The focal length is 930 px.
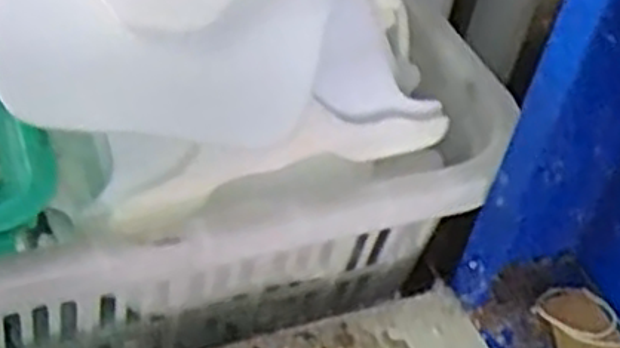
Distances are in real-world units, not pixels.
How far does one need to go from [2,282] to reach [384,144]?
272 mm

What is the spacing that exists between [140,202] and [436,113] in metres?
0.220

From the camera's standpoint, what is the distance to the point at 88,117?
0.601 m

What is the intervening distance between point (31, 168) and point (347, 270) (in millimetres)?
274

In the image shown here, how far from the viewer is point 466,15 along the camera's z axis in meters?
0.884

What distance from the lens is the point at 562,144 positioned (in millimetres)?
614

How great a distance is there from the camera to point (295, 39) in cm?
57.6

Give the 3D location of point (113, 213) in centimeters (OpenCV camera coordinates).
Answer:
(-12.3, 2.5, 57.1)

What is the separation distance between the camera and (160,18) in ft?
1.798

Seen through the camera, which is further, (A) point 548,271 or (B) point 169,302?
(A) point 548,271

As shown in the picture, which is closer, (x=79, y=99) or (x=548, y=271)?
(x=79, y=99)

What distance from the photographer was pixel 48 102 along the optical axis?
1.929 ft

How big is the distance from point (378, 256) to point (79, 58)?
0.280 metres

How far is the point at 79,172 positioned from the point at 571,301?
0.381m

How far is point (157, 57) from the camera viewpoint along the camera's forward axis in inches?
22.30

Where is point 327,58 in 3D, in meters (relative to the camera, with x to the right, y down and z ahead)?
(0.011, -0.079, 0.639)

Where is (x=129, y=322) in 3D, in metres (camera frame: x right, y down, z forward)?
(-0.128, 0.105, 0.650)

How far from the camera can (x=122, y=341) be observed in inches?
25.80

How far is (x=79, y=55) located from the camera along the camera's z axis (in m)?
0.568

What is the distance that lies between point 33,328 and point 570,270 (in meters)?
0.411
